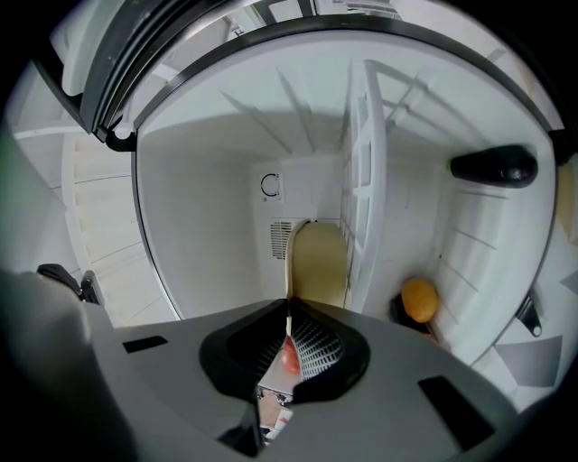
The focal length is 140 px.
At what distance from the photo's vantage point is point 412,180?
0.611 feet

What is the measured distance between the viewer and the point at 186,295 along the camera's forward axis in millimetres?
143

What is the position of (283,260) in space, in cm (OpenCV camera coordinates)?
(-1.6, 6.3, 29.4)

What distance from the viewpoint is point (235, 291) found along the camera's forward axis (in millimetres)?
242

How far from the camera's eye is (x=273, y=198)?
0.263 meters

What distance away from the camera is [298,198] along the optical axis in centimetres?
24.9

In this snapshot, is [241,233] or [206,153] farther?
[241,233]

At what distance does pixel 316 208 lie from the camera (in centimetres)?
24.5

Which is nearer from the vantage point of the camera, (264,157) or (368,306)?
(264,157)

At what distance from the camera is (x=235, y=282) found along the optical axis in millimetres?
242

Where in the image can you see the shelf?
(362, 180)

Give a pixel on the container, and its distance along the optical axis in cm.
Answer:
(317,261), 11.2 cm

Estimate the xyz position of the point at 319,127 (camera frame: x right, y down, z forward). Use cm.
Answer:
(3.0, -10.8, 12.0)

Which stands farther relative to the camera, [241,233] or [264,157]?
[241,233]

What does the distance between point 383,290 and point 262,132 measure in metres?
0.354

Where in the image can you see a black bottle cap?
(492, 167)

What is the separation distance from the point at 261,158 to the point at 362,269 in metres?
0.233

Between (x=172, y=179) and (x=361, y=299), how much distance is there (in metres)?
0.221

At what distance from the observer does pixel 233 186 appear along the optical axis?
0.225 meters

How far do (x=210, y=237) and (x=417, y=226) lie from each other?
14.13 inches
